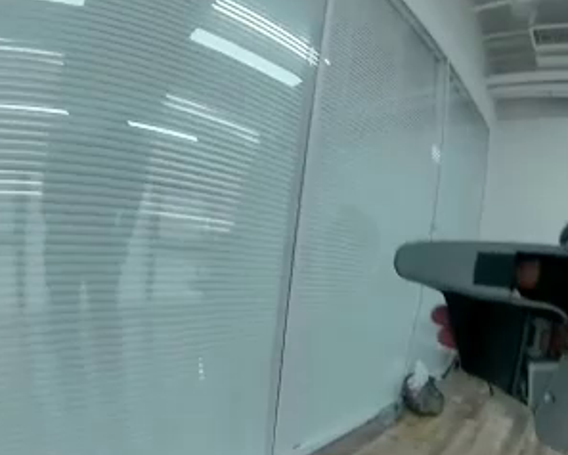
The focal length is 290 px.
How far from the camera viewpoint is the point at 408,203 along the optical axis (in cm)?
140.2

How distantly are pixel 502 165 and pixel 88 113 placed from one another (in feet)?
9.602

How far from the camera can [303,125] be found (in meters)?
0.972

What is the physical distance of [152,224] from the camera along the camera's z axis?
664 millimetres

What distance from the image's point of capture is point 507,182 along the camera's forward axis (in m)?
2.243

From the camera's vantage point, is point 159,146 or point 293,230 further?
point 293,230

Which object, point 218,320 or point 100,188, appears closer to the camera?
point 100,188

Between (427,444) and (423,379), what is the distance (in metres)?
0.467

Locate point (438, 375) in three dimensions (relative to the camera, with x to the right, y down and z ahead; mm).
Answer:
(1205, 1076, 1816)

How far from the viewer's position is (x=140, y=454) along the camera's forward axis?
1.906 feet

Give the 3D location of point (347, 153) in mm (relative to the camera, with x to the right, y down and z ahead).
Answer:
(230, -282, 1110)

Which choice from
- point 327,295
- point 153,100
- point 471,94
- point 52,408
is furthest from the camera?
point 471,94

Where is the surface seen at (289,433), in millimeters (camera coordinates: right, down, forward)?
(10, 773, 907)

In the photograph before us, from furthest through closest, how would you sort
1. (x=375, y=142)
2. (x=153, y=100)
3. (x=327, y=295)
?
1. (x=375, y=142)
2. (x=327, y=295)
3. (x=153, y=100)

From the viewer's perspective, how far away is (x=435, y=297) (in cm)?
165.7

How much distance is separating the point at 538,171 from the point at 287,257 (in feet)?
8.429

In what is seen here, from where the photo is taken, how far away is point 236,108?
81.5 cm

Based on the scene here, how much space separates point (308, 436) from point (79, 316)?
971 millimetres

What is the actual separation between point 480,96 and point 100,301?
287.7cm

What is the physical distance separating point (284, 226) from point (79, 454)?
851 mm

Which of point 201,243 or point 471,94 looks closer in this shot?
point 201,243

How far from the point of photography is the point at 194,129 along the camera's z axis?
2.421 feet

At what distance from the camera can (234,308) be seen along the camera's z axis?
800mm
